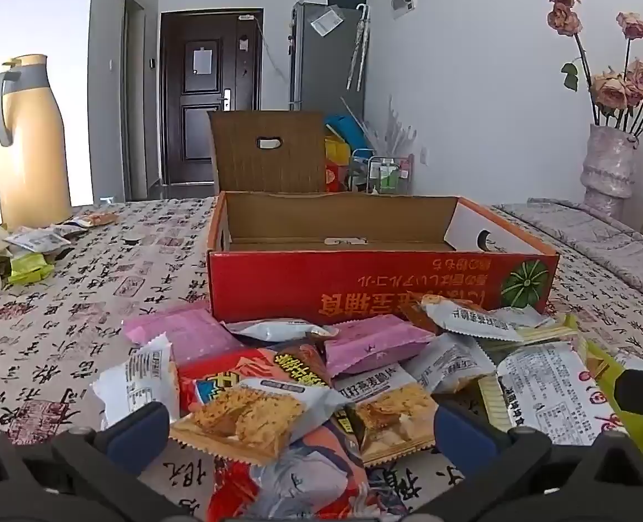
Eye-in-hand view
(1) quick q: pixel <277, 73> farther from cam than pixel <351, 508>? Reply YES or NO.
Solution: YES.
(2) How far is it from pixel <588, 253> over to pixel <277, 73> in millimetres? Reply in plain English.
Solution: roughly 4548 mm
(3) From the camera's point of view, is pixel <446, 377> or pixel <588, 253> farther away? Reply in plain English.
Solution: Pixel <588, 253> is deeper.
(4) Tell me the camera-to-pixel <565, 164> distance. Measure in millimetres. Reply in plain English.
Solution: I'd estimate 1071 mm.
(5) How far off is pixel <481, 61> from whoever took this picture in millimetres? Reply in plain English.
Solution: Approximately 1470 mm.
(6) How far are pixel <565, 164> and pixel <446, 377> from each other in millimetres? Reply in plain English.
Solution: I'd say 1117 mm.
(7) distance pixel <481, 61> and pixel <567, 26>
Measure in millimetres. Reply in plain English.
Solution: Somewhere around 917 mm.
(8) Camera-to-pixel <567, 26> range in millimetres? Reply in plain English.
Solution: I'd say 633 mm.
